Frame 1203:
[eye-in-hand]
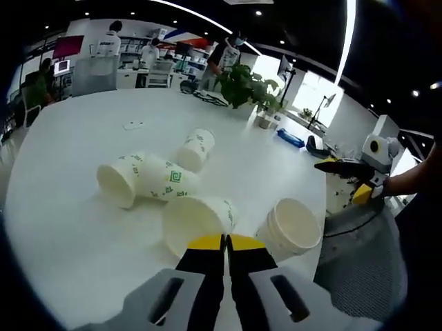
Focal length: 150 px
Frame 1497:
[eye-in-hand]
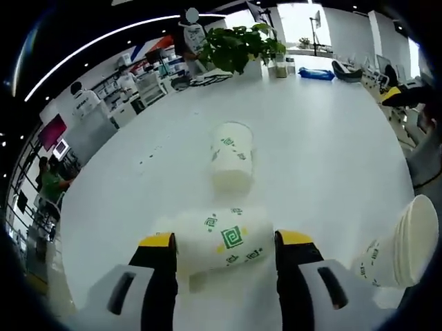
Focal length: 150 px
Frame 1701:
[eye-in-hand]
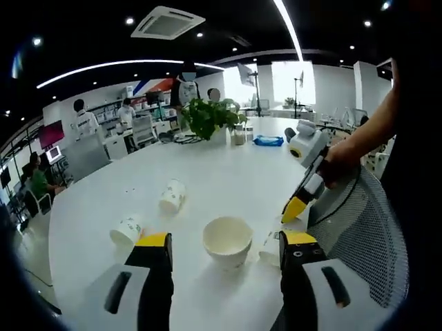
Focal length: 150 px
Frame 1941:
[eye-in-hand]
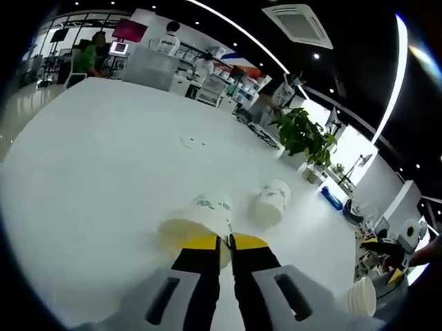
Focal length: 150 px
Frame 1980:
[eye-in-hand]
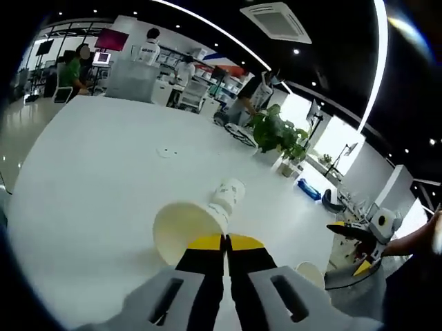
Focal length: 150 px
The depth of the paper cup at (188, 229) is 12 cm.
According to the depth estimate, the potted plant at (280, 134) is 69 cm from the camera.
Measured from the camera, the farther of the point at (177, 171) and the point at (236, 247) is the point at (177, 171).
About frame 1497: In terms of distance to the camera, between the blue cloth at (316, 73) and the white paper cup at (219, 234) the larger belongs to the blue cloth.
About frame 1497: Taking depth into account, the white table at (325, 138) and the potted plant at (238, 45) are 47 cm apart.
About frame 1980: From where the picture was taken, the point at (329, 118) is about 449 cm away.
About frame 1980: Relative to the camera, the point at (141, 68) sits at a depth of 98 cm.
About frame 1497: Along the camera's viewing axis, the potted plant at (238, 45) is 42 cm out.
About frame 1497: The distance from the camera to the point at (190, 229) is 11 cm.
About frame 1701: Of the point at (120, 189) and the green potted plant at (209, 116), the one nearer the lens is the point at (120, 189).
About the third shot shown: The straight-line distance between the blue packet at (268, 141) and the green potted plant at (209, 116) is 36 cm.
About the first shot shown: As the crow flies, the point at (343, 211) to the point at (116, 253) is 50 cm.
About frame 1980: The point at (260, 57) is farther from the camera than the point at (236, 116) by 212 cm.
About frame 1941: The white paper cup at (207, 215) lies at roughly 12 cm from the camera.
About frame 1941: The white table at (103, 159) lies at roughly 18 cm from the camera.
